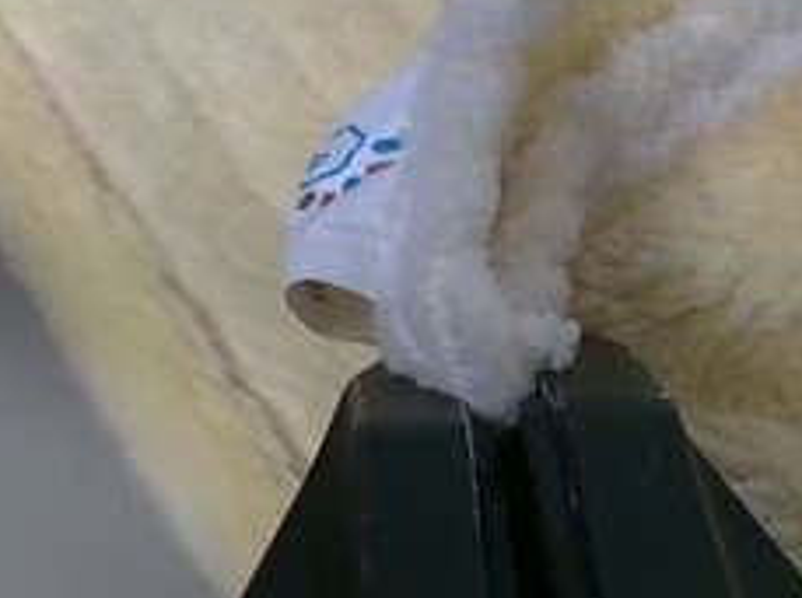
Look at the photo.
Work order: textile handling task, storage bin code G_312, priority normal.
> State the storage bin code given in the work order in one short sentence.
The storage bin code is G_312.
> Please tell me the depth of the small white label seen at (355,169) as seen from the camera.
3.6 in
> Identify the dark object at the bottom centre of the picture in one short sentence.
It is the pair of black gripper fingers.
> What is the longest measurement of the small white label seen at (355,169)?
0.6 in
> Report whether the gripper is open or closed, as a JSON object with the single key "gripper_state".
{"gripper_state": "closed"}
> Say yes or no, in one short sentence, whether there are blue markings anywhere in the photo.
Yes, there are blue markings in the photo.
